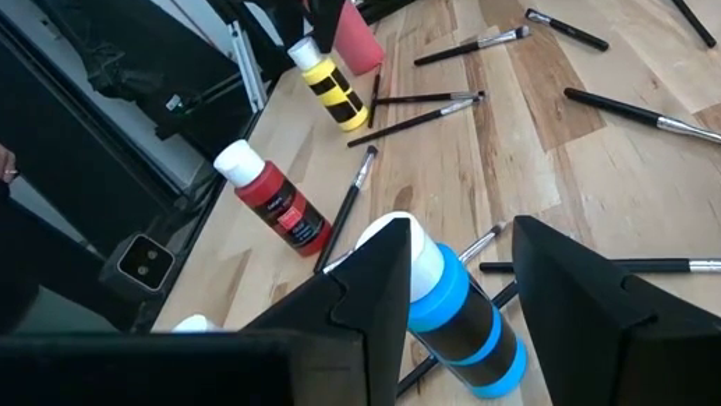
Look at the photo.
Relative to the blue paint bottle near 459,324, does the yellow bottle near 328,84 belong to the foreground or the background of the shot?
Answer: the background
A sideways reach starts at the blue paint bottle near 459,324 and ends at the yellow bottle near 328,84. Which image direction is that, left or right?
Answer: left
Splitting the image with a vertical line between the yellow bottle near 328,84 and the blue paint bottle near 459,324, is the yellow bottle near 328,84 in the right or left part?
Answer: left
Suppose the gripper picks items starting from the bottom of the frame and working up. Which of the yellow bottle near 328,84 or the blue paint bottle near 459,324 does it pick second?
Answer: the yellow bottle
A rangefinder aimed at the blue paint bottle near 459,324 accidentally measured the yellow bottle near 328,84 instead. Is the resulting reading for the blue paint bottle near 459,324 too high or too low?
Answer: too high
